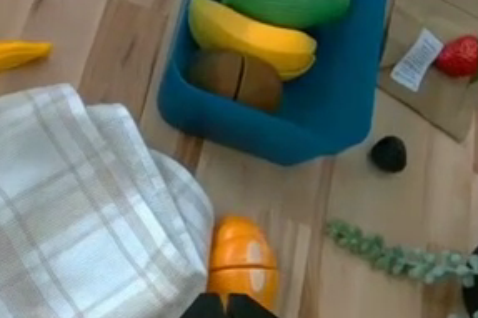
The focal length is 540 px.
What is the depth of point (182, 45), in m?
0.36
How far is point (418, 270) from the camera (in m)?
0.37
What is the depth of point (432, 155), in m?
0.42
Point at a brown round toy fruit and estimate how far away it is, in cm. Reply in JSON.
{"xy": [230, 74], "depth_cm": 32.2}
